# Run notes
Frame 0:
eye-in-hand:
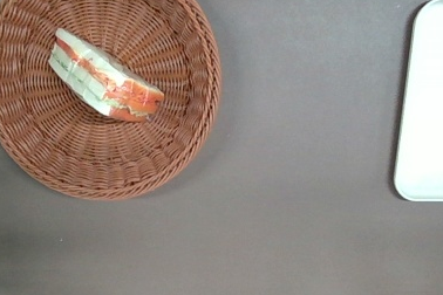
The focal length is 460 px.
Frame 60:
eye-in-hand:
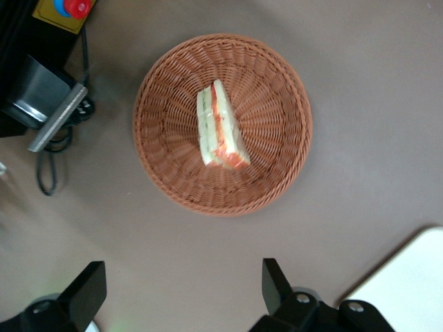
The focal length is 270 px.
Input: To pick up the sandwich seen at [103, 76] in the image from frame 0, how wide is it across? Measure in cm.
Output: 5.4 centimetres
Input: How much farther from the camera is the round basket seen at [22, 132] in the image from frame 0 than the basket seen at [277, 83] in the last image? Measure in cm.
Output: 15.2 centimetres
